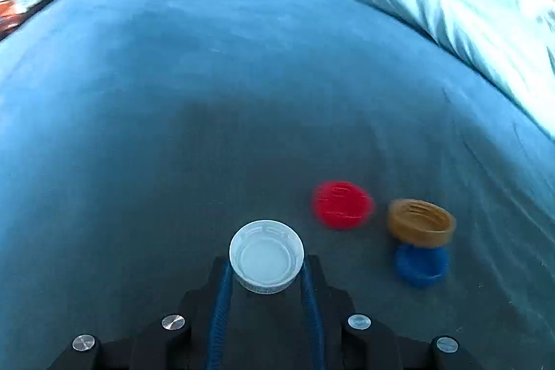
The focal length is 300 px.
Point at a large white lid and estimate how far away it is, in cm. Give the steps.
Pixel: (266, 251)
Opposite edges: (250, 222), (284, 289)
Size in the image = √((284 - 250)² + (289 - 222)²) = 75 px
Actual size ≈ 3.1 cm
Depth = focal length × actual size / size in the image = 300 × 3.1 / 75 = 12.4 cm
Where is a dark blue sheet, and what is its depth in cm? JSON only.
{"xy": [171, 106], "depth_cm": 22.3}
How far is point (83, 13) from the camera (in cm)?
38.3
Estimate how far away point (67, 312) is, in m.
0.118
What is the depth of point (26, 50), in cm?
29.6
